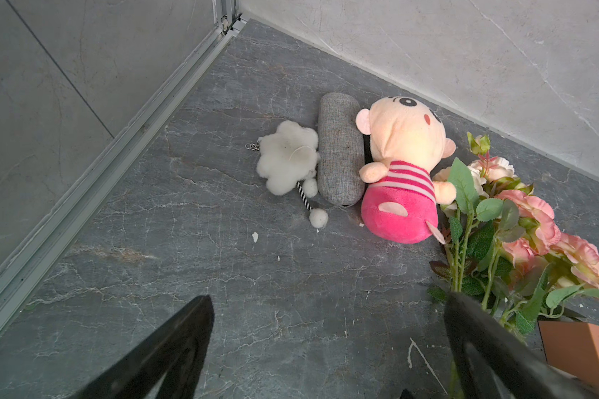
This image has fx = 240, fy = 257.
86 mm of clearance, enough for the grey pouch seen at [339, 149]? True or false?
true
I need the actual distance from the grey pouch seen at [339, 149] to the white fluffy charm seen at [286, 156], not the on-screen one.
Best guess: 68 mm.
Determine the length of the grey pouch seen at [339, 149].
I make the grey pouch seen at [339, 149] about 157 mm.
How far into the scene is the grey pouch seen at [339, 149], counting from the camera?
I'd say 305 mm.
